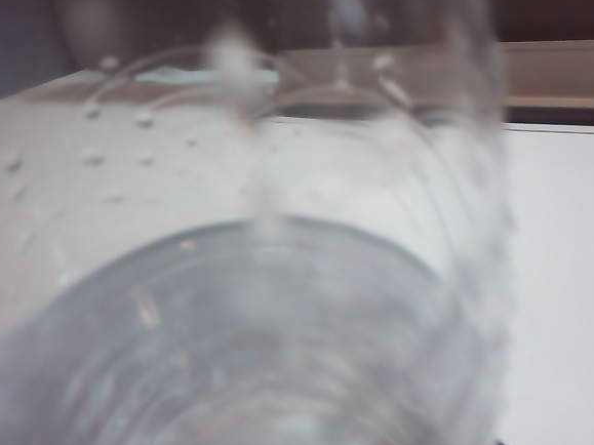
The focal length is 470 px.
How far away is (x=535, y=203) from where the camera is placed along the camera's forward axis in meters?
0.319

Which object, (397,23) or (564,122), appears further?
(397,23)

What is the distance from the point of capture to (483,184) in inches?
13.95

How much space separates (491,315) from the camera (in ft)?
0.770

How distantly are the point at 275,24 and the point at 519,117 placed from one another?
0.324 meters

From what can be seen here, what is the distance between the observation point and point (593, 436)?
0.173m

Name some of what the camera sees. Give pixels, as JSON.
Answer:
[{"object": "bottle", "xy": [276, 332]}]

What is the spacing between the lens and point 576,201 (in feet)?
1.030

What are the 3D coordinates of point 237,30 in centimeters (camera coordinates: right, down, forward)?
(-8.0, -25.9, 62.8)

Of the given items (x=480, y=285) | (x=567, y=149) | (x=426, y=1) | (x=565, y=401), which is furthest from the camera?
(x=426, y=1)

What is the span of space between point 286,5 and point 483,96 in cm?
26.5

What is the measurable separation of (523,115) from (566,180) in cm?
14.7

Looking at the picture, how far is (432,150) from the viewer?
42.1cm

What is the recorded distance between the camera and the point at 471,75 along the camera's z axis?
52.4 cm

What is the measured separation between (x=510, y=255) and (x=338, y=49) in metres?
0.396

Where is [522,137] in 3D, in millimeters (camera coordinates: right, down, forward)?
(202, -76, 417)

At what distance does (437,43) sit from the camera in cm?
52.9

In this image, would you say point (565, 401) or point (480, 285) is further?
point (480, 285)
